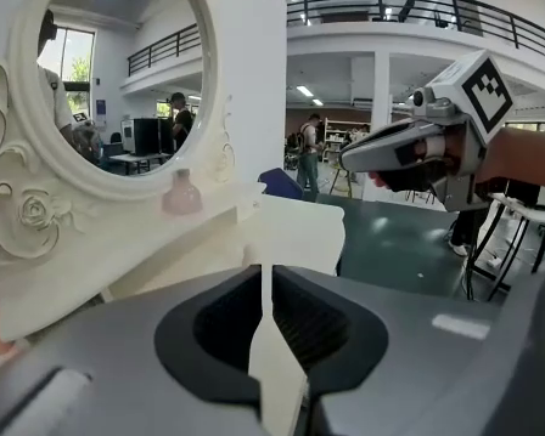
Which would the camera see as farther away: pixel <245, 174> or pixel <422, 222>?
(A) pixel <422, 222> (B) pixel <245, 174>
A
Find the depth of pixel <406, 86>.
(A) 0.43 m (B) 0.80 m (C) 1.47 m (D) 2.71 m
D
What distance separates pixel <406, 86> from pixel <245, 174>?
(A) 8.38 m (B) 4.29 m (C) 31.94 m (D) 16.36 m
B
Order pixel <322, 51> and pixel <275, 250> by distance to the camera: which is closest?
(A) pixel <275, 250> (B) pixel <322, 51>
A
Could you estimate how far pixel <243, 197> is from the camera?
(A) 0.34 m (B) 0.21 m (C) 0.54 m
C
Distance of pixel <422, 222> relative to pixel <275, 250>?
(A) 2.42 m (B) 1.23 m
A
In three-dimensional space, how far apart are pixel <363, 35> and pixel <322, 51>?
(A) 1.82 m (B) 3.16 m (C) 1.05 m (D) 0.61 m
D
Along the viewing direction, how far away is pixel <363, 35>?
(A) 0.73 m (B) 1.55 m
B
